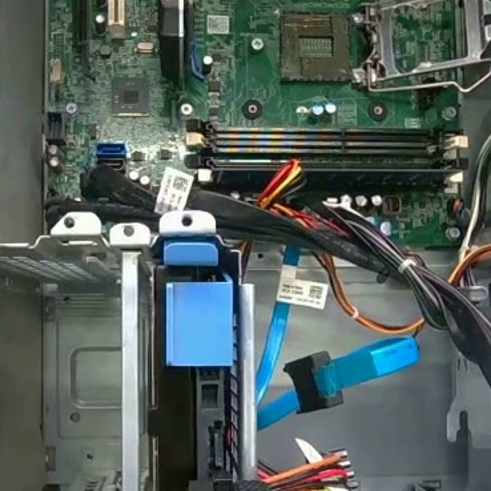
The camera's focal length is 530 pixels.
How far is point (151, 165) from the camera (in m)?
0.305
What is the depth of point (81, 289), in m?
0.311
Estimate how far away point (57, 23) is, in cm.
30.6
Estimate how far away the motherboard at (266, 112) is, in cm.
30.9
